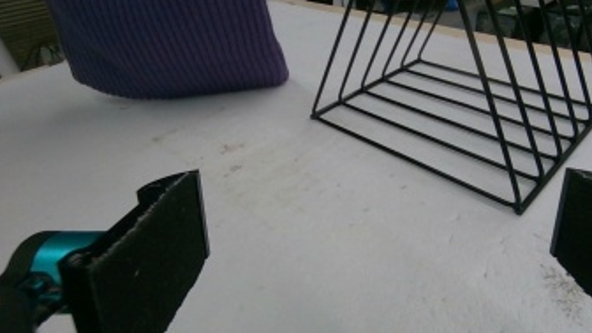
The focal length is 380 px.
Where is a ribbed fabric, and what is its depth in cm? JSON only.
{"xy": [162, 20], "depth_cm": 33.4}
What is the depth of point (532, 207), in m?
0.234
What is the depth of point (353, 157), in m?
0.292
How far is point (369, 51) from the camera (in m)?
0.468
